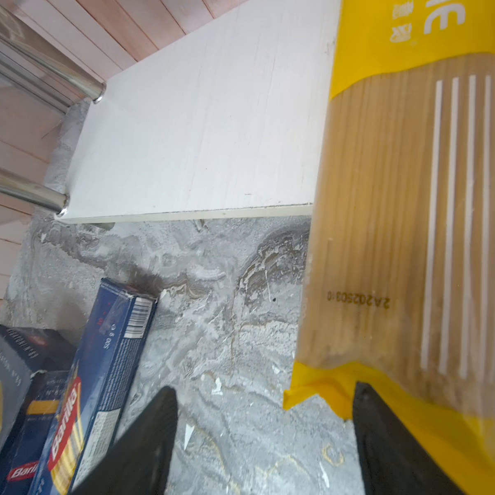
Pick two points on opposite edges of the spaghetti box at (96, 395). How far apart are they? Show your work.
Physical span ≈ 6.3 cm
Opposite edges: (66, 385), (123, 405)
Span in the image = √((123 - 66)² + (405 - 385)²) = 60 px
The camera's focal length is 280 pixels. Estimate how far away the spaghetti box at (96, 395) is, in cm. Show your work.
Depth = focal length · physical span / span in the image = 280 · 6.3 / 60 = 29.4 cm
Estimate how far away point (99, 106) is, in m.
0.38
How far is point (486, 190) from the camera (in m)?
0.10
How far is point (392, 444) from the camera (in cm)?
6.9
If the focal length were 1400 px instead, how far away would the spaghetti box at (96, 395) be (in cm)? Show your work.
Depth = focal length · physical span / span in the image = 1400 · 6.3 / 60 = 147.0 cm
